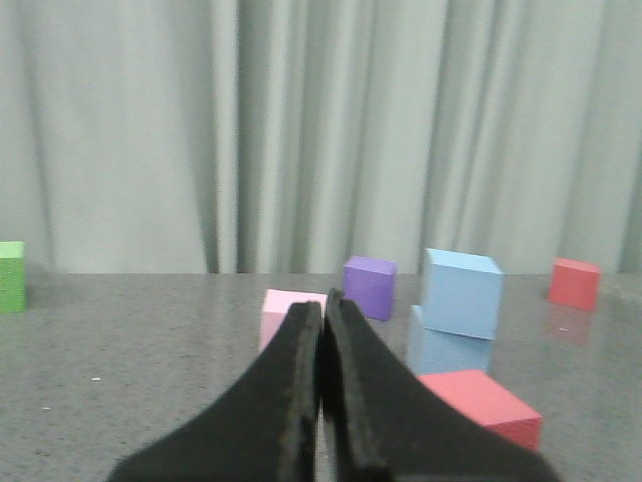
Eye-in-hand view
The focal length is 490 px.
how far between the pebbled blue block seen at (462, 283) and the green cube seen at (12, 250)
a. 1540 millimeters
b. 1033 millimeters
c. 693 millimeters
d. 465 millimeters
d.
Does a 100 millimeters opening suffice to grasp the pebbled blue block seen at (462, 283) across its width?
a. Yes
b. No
a.
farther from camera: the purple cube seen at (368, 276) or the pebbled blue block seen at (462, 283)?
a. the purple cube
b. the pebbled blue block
a.
